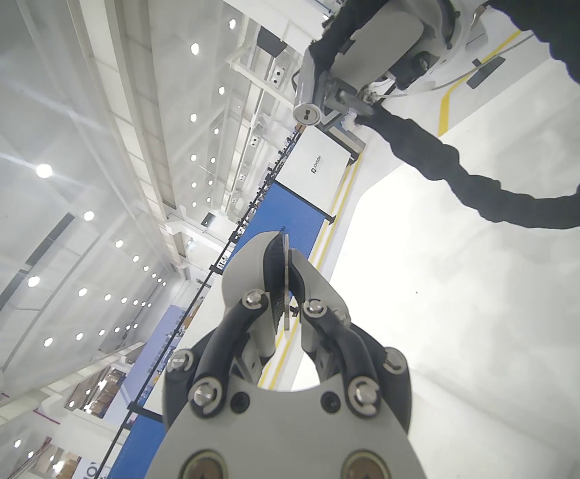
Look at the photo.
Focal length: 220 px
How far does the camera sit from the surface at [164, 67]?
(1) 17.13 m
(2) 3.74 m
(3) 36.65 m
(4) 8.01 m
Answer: 2
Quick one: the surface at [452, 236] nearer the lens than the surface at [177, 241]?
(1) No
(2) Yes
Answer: 2
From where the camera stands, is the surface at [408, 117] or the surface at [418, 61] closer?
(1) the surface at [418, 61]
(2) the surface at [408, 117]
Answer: 1
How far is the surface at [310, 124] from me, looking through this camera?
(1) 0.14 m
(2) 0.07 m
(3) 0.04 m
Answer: 1
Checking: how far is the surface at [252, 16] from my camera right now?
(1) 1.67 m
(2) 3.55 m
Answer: 2
